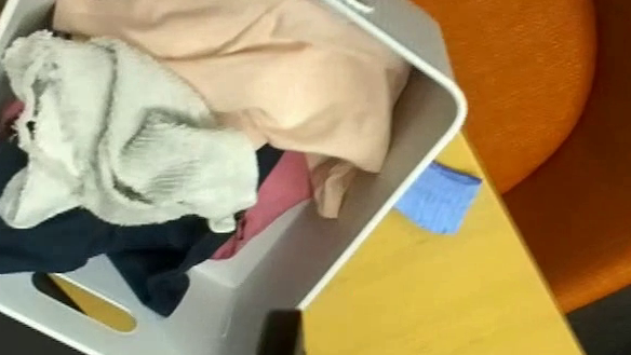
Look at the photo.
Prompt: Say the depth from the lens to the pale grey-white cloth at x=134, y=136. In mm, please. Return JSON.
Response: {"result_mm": 601}

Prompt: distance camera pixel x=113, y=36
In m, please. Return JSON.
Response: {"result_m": 0.625}

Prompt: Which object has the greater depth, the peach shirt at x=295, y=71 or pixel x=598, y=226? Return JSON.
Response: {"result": "pixel x=598, y=226"}

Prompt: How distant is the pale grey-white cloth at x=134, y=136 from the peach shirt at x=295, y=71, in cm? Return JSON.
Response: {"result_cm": 12.9}

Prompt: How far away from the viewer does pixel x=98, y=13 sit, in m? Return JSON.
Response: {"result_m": 0.639}

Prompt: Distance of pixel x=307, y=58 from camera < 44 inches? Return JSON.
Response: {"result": true}

